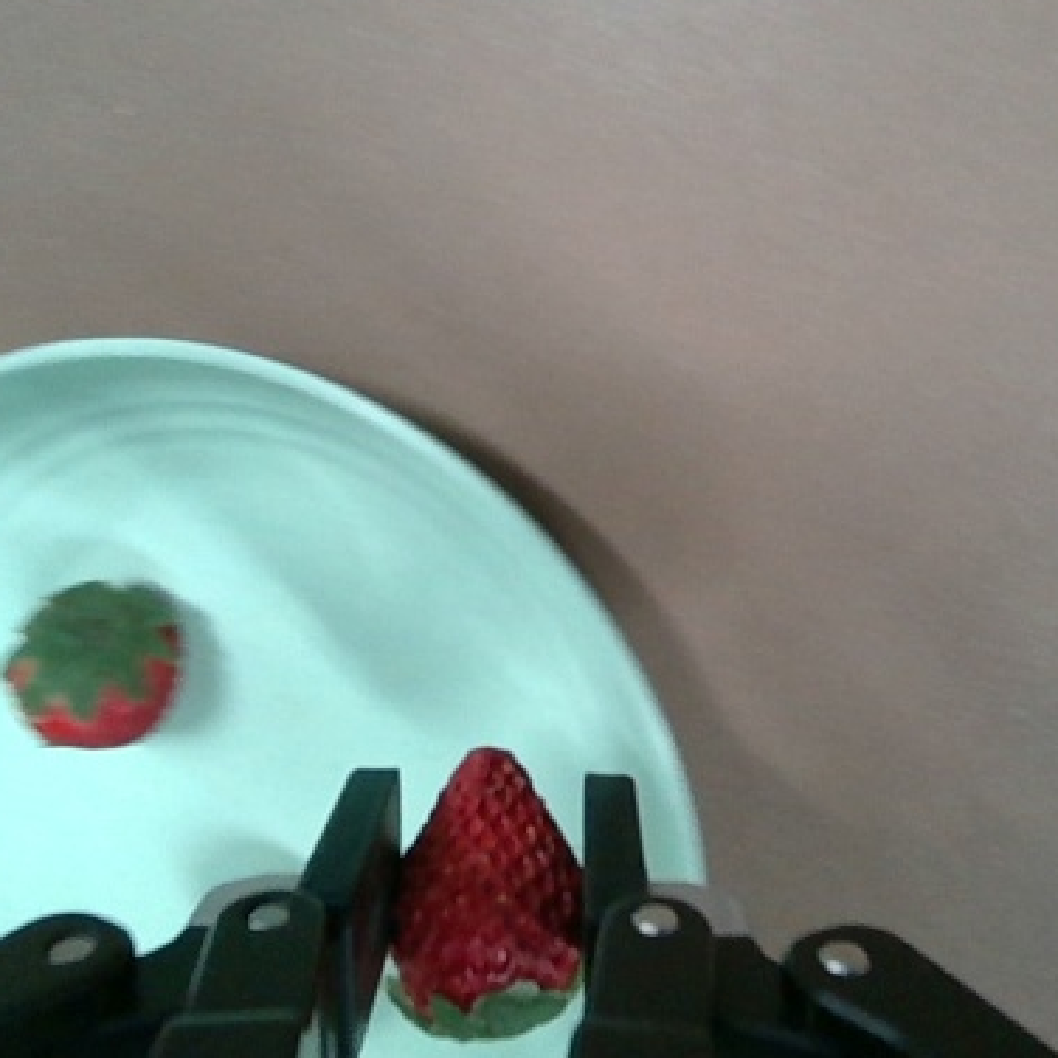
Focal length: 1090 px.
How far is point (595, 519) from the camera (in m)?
0.203
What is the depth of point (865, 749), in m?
0.202
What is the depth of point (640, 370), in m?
0.195
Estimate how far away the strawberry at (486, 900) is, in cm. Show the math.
Real size ≈ 3.8 cm
Edge pixels: (486, 747), (486, 1036)
Size in the image = 1036 - 747 = 289 px
Depth = focal length · real size / size in the image = 1090 · 3.8 / 289 = 14.3 cm
